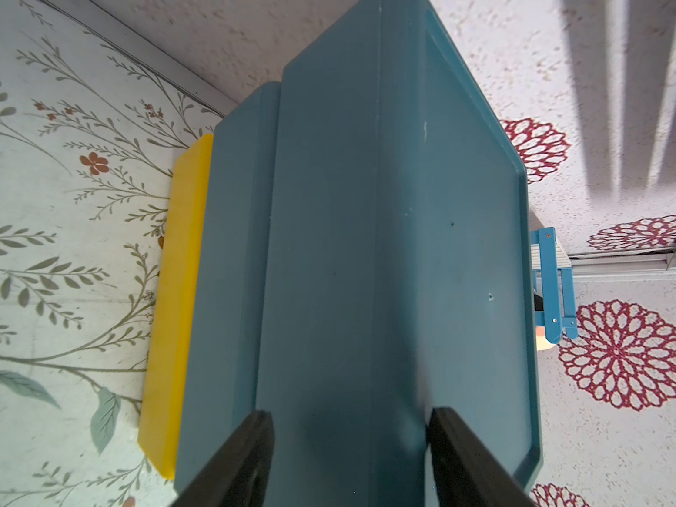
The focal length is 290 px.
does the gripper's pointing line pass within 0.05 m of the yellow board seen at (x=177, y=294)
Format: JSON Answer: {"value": false}
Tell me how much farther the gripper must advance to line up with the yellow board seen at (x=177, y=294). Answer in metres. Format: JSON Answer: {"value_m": 0.093}
